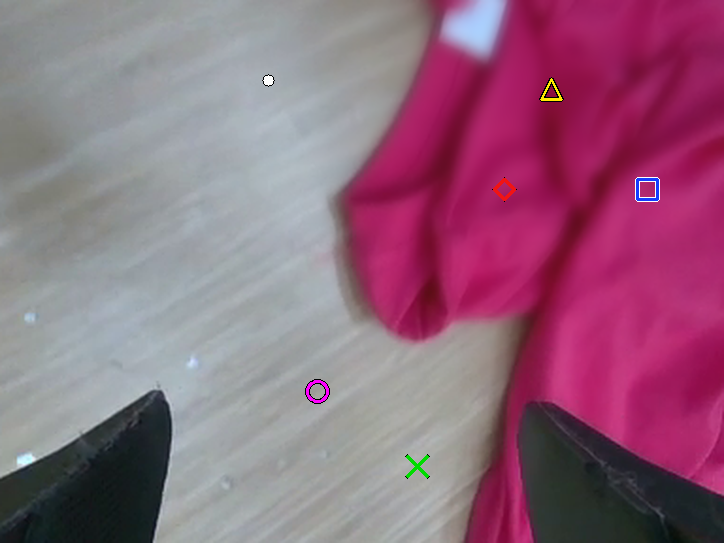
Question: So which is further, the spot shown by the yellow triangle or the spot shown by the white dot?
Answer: The spot shown by the yellow triangle.

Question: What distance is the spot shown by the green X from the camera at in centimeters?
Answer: 34.6 cm.

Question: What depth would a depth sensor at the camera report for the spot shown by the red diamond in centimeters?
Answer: 31.5 cm.

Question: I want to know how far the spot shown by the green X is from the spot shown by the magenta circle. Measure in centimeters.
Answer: 7.2 cm.

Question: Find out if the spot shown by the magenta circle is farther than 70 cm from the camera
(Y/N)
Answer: N.

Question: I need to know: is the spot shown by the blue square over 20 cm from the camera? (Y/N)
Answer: Y.

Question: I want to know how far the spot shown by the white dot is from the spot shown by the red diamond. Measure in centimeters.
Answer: 10.9 cm.

